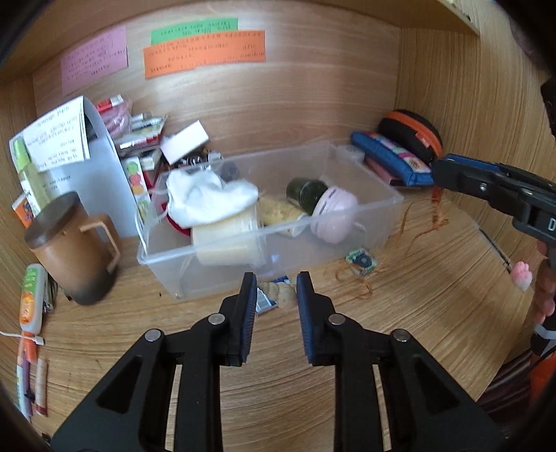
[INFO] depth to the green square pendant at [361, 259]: 22.1 cm
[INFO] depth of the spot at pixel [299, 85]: 33.7 cm
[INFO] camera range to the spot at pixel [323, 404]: 12.0 cm
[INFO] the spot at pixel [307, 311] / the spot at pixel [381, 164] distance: 37.0 cm
